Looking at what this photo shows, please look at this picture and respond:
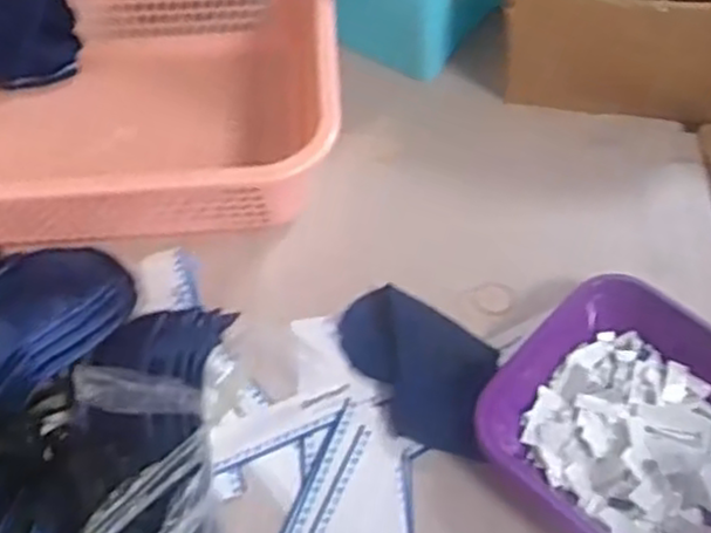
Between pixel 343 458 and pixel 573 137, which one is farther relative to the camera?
pixel 573 137

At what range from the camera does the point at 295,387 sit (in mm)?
637

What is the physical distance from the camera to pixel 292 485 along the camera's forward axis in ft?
1.96

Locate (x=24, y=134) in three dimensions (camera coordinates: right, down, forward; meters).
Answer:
(-0.295, -0.118, 0.774)

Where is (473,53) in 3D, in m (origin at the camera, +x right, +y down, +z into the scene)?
(0.117, -0.210, 0.829)

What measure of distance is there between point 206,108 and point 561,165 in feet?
1.08

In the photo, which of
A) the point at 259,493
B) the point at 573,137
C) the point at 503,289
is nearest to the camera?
the point at 259,493

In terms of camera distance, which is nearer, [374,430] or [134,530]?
[134,530]

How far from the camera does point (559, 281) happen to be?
67.4 cm

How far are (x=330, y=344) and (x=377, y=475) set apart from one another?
11.2cm

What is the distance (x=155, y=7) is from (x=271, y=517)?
50.4cm

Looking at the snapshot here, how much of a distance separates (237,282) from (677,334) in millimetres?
340

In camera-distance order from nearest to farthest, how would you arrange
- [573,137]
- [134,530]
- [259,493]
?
[134,530]
[259,493]
[573,137]

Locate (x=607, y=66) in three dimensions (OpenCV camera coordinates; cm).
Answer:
(22.1, -17.6, 73.2)

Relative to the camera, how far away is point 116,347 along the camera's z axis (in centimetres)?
65.2

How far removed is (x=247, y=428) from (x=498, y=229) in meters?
0.27

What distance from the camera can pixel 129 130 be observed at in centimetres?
77.9

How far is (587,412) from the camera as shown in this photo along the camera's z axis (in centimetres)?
59.9

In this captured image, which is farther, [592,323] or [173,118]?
[173,118]

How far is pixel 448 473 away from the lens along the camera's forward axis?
0.59 metres

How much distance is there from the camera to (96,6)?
82.7 cm

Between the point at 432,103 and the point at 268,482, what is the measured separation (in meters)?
0.40

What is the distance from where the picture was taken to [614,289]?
0.62 metres
